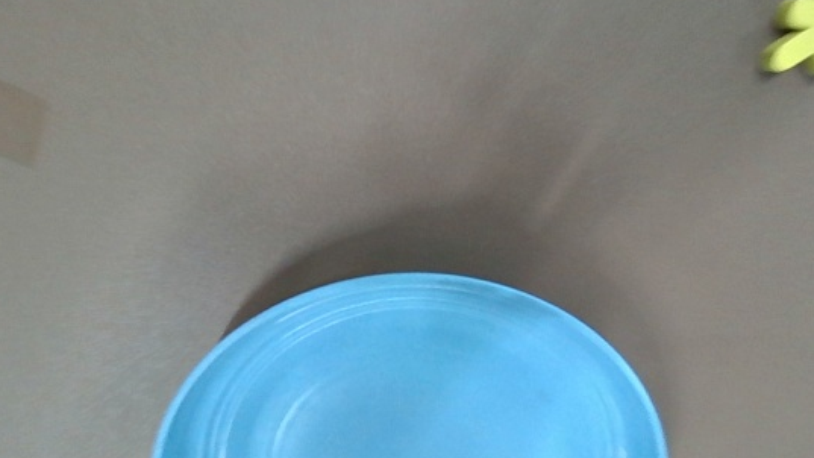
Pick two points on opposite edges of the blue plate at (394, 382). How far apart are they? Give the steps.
Real size ≈ 18.1 cm
Edges: (159, 434), (661, 431)
Size in pixels = √((661 - 159)² + (434 - 431)²) = 502 px
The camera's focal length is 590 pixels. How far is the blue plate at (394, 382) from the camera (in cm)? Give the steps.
Distance from the camera = focal length · real size / size in pixels = 590 · 18.1 / 502 = 21.3 cm
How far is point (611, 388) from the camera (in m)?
0.219
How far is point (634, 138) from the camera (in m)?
0.200
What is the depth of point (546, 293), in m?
0.220
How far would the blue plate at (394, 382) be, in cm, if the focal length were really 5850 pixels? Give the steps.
Distance from the camera = focal length · real size / size in pixels = 5850 · 18.1 / 502 = 210.9 cm
